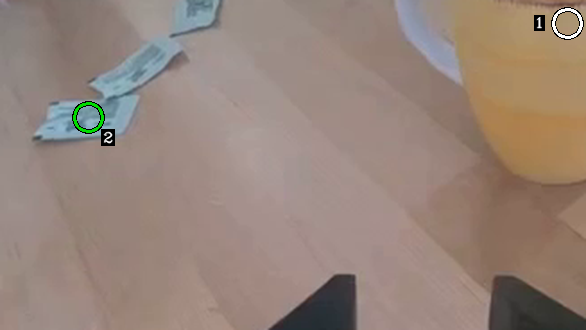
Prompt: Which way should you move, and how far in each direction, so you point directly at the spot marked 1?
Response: You'd go 2.0 in right and 1.9 in up.

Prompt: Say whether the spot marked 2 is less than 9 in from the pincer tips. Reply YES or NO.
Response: NO

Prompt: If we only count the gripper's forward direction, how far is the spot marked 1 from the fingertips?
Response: About 3.8 in along the axis.

